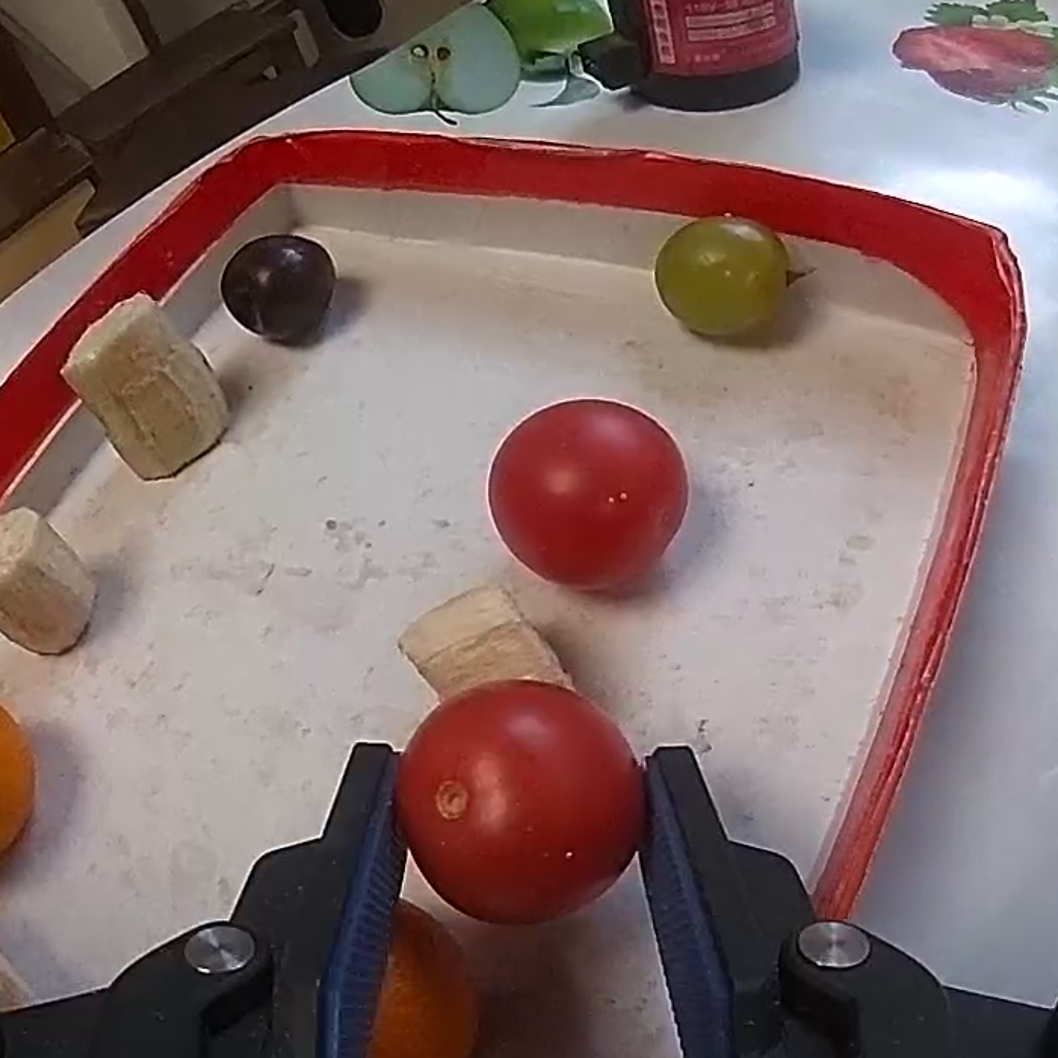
the red tomato near x=517, y=785 width across: 2.9 centimetres
lens-to-red tomato near x=517, y=785 distance: 10.4 centimetres
